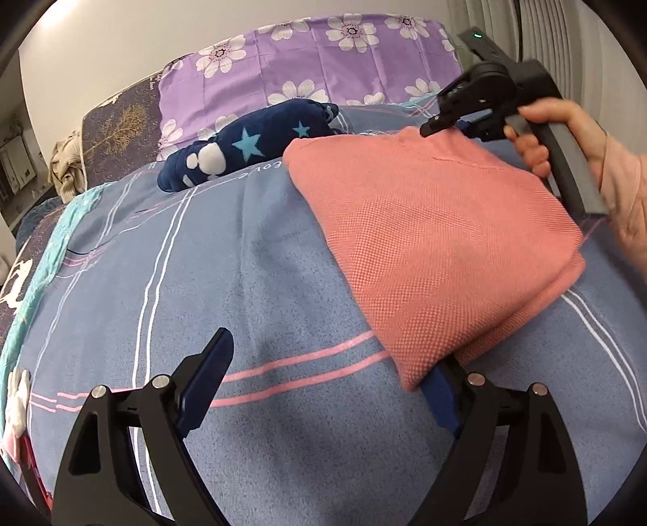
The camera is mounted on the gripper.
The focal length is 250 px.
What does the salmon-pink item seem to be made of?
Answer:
Textured woven or knitted fabric
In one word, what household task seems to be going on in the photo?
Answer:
Folding
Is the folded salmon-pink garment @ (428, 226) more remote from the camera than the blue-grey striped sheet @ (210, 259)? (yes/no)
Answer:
No
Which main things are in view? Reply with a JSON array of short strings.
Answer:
["salmon-pink folded cloth", "navy fabric bundle with stars", "blue-grey striped sheet", "purple floral fabric", "black gripper jaws", "hand holding a black and grey device"]
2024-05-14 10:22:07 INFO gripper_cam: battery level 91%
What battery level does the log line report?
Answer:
91%
